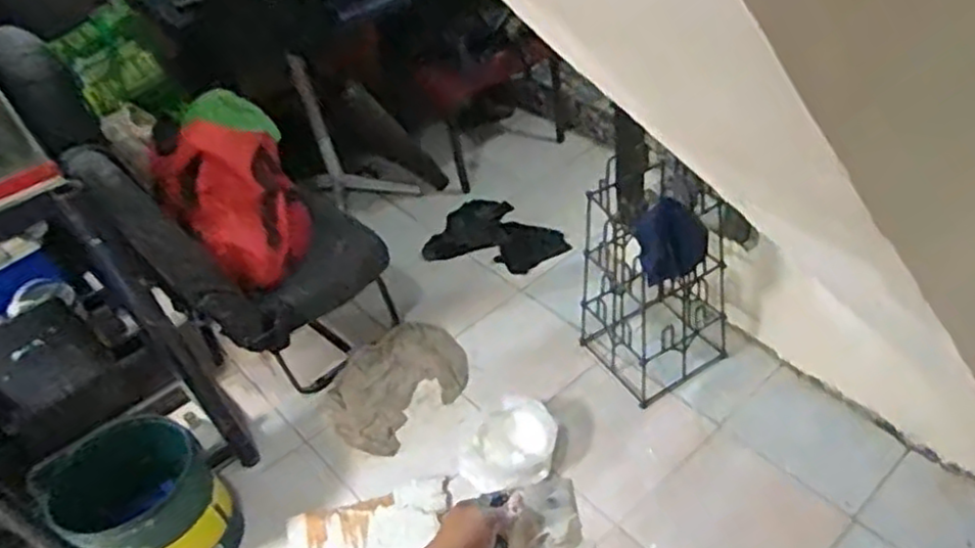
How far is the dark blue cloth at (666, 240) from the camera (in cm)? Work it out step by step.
Opposite edges: (662, 196), (661, 283)
Actual span: about 21.1 cm
Span in pixels = sqrt((662 - 661)^2 + (283 - 196)^2) = 87 px
Focal length: about 700 px
Distance = focal length * actual span / span in pixels = 700 * 21.1 / 87 = 169.8 cm
